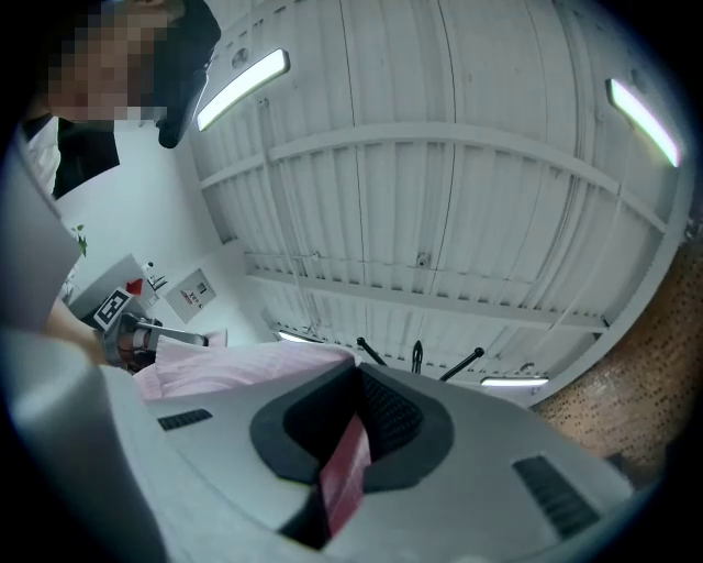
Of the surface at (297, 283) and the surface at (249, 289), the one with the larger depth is the surface at (249, 289).
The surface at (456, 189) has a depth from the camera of 1.03 m.
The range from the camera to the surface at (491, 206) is 0.99 m.
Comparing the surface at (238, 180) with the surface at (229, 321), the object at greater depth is the surface at (229, 321).
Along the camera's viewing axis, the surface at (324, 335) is 3.00 m out.
